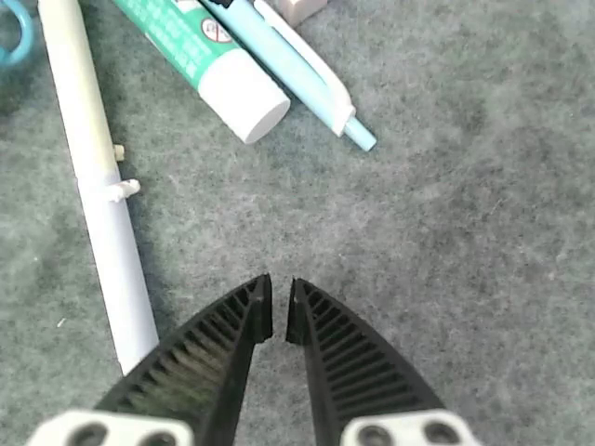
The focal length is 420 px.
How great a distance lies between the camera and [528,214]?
146 mm

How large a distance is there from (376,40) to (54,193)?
123 millimetres

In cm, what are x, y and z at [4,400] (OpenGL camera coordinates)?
(-9.6, -5.6, -13.2)

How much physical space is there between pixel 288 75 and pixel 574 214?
110mm

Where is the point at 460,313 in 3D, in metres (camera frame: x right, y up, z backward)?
(0.052, -0.030, -0.141)

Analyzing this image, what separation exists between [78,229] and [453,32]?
14.7cm

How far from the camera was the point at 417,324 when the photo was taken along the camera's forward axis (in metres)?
0.140

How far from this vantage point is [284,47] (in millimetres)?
142

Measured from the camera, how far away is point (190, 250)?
140 millimetres

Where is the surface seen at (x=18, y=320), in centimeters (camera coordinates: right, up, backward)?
(-9.3, -3.1, -13.5)

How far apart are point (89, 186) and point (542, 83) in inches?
6.30

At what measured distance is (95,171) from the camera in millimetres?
137

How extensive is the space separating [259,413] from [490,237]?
0.097 m

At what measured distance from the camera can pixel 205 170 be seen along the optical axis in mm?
143

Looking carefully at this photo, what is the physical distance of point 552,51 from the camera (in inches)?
6.00

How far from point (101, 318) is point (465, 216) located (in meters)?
0.126

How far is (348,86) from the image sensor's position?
14.8 cm

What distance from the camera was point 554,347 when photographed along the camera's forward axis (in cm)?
14.1
